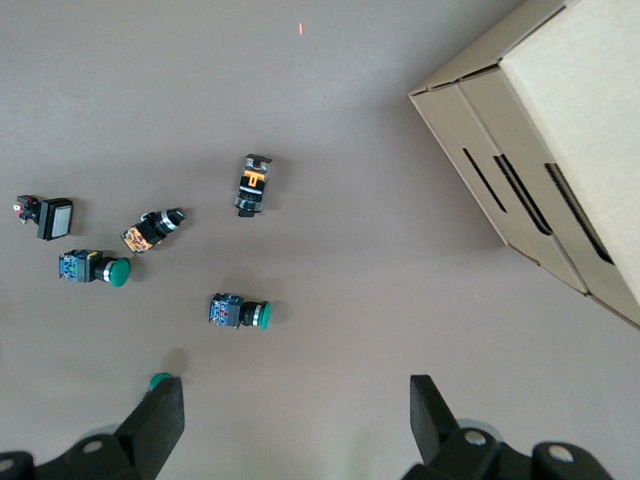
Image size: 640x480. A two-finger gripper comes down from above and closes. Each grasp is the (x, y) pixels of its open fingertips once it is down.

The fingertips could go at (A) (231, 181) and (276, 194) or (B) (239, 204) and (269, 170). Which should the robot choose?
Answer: A

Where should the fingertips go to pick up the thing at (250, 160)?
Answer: [[235, 181], [273, 191]]

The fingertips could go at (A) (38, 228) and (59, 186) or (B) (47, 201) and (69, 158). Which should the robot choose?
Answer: A

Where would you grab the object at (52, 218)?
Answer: [[50, 245], [64, 186]]

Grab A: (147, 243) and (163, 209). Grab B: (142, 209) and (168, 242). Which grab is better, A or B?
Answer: B

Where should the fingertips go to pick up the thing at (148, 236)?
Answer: [[142, 207], [171, 242]]

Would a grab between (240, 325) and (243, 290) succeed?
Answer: Yes

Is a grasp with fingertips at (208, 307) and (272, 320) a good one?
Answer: Yes

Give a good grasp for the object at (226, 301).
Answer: [[209, 301], [274, 312]]

